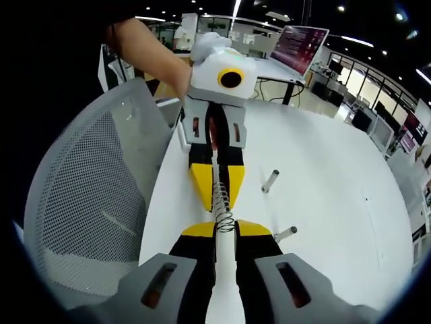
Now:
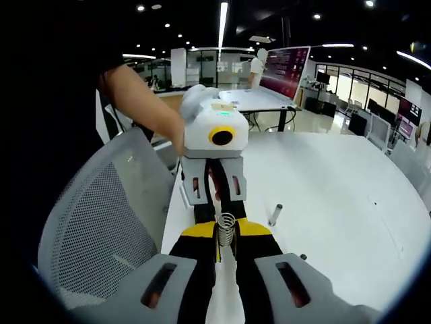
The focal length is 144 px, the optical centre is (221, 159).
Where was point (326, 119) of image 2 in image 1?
[331, 107]
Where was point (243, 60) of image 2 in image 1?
[256, 33]
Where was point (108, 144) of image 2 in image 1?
[108, 92]
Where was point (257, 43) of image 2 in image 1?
[274, 19]
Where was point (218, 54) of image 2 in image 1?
[231, 23]
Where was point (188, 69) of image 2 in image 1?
[198, 35]
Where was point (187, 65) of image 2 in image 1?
[197, 31]
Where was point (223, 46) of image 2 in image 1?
[237, 17]
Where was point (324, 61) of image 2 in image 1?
[339, 52]
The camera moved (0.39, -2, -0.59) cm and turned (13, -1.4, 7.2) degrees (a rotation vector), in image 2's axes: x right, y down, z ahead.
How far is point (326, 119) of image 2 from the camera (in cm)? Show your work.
Same point in image 1: (331, 107)
Lens distortion: too large to triangulate
Depth: about 347.8 cm
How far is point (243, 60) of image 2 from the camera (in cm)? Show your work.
Same point in image 1: (256, 33)
Lens distortion: too large to triangulate
Depth: about 441.7 cm
